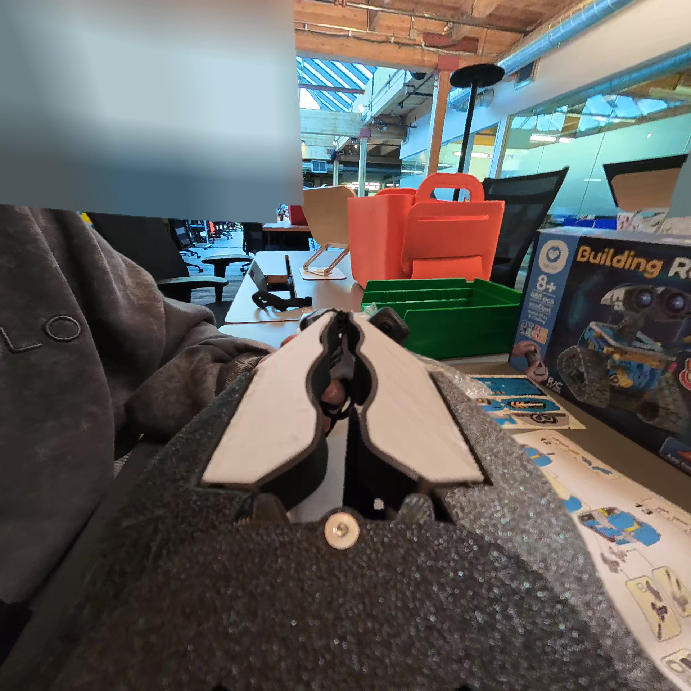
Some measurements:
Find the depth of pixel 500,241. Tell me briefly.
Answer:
Estimated at 4.0 feet.
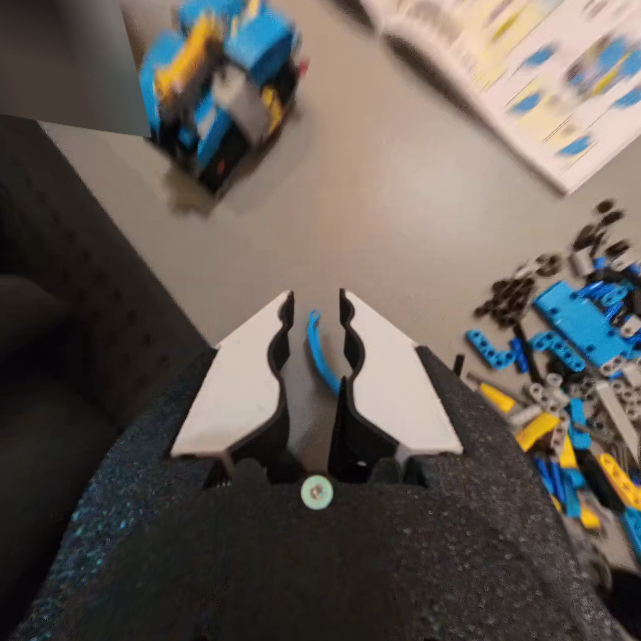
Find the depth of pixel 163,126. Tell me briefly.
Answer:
Estimated at 0.6 feet.
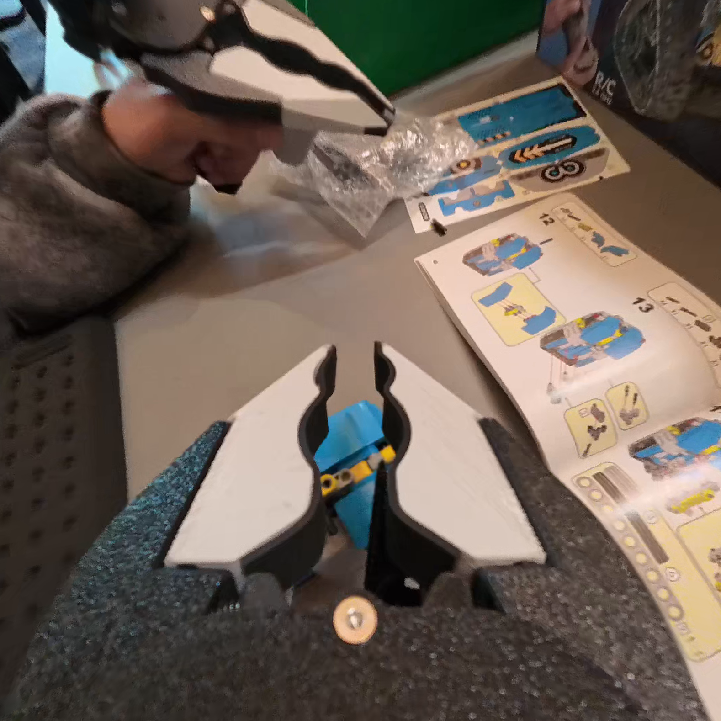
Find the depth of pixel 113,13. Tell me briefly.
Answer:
Estimated at 0.7 feet.
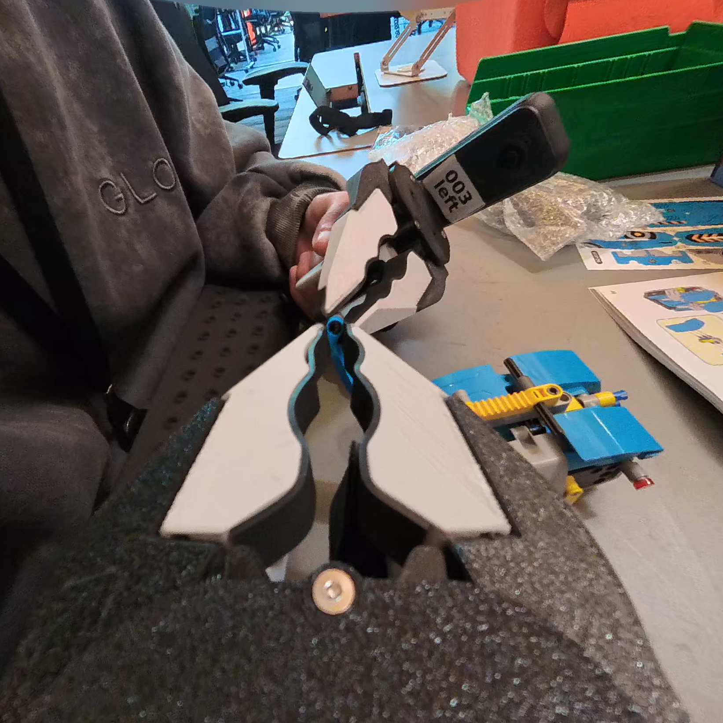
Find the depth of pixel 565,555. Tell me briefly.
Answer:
Estimated at 0.2 feet.
